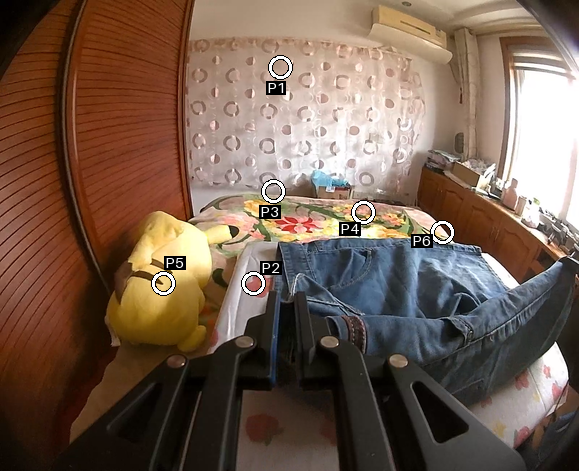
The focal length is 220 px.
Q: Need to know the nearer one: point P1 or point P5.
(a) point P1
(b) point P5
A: b
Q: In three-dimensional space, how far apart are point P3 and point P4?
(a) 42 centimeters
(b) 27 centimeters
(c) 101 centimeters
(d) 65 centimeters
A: c
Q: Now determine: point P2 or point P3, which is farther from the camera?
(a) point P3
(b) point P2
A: a
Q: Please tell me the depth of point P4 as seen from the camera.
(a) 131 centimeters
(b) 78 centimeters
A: a
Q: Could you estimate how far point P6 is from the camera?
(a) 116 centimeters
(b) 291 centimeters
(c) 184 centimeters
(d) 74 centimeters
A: a
